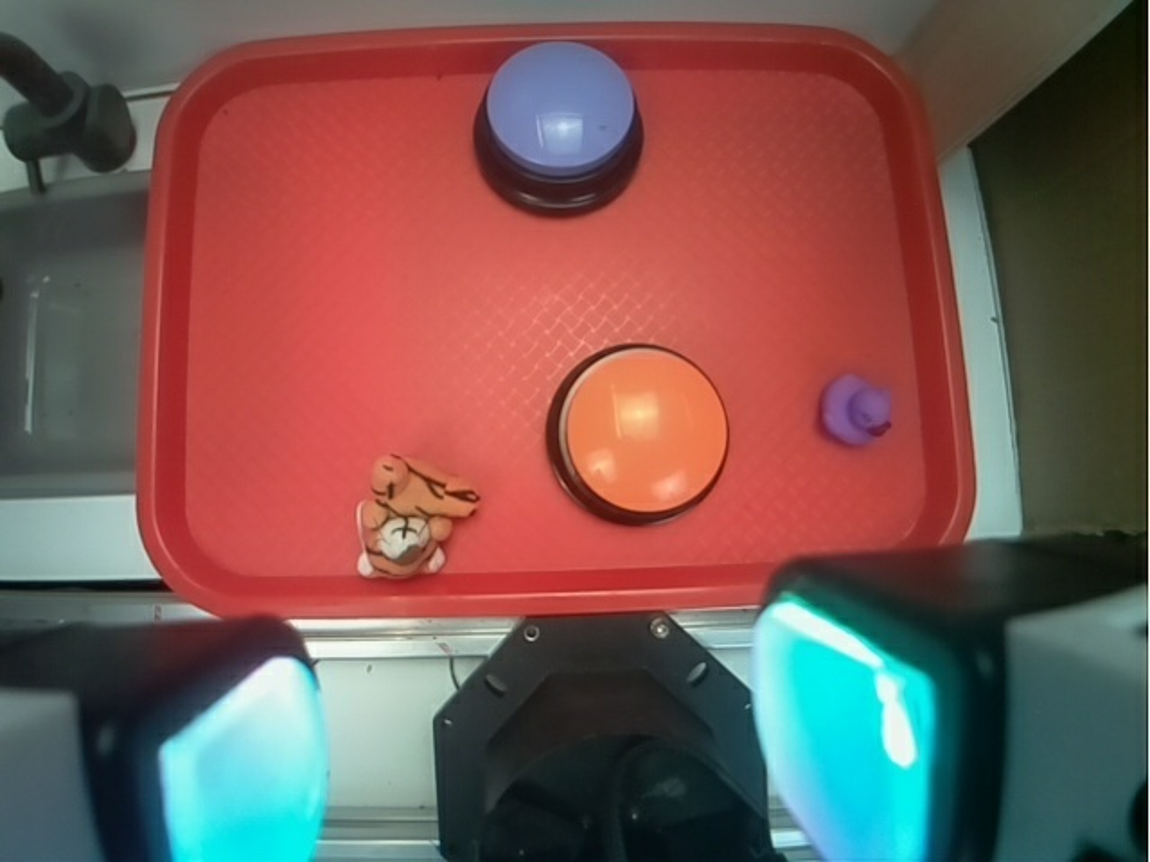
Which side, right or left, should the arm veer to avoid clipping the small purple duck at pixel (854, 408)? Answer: left
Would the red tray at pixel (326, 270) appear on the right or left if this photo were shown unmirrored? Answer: left
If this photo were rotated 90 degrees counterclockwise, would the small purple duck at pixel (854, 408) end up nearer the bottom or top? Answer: top
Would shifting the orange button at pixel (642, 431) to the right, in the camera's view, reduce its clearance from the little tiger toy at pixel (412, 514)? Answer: no
